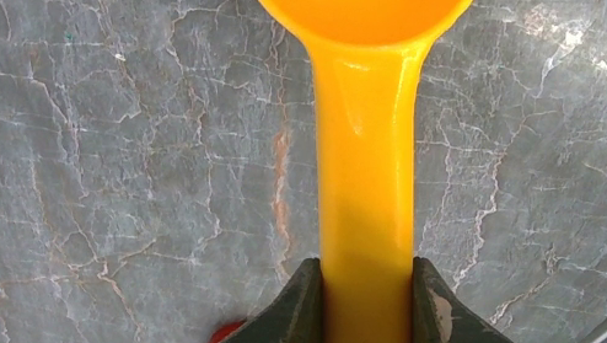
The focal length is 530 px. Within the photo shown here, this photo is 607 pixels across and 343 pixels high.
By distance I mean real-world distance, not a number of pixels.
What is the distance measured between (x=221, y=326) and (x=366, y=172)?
0.187 metres

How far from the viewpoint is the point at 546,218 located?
200 millimetres

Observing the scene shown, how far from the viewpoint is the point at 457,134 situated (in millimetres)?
189

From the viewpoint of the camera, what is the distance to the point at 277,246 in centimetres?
24.0

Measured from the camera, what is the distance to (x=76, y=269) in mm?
279

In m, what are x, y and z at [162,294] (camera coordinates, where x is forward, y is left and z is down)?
(0.276, 0.070, 0.062)

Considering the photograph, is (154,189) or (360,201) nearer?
(360,201)

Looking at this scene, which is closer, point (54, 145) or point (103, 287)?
point (54, 145)

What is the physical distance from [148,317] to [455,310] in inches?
8.93

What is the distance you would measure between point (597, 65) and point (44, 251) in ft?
0.847

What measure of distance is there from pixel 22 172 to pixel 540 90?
8.51 inches

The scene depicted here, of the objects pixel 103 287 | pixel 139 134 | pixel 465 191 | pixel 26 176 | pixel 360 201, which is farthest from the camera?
pixel 103 287

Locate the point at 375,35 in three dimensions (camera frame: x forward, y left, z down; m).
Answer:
(0.119, -0.016, -0.030)

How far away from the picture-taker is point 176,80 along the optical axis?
203mm

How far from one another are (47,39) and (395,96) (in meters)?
0.144

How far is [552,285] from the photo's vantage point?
0.218 metres

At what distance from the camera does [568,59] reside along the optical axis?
164 mm

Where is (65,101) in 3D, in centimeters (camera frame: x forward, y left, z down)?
(22.0, 9.0, -2.7)

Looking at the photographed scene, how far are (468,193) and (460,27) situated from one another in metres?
0.066

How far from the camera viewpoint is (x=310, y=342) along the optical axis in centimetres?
9.7

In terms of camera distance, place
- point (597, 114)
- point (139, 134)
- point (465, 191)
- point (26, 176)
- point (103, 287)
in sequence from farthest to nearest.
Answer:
point (103, 287) → point (26, 176) → point (139, 134) → point (465, 191) → point (597, 114)

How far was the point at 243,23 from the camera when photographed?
0.185m

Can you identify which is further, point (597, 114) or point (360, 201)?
point (597, 114)
